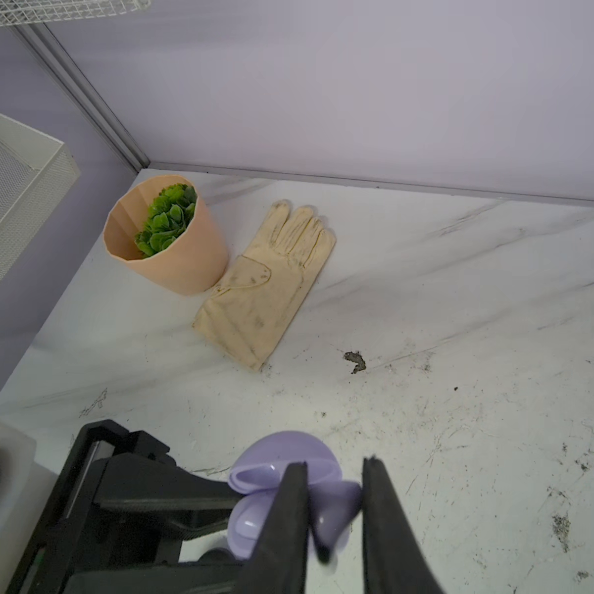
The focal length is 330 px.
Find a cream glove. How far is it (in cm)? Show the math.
Position in the image: (250, 308)
Edges: (222, 349), (314, 216)
Span in pixels = sqrt((314 - 222)^2 + (349 - 216)^2) = 162 px
Actual span: about 23.4 cm
Depth = focal length * actual span / span in pixels = 330 * 23.4 / 162 = 47.7 cm
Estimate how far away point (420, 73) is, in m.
0.411
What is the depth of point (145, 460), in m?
0.154
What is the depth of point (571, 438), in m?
0.352
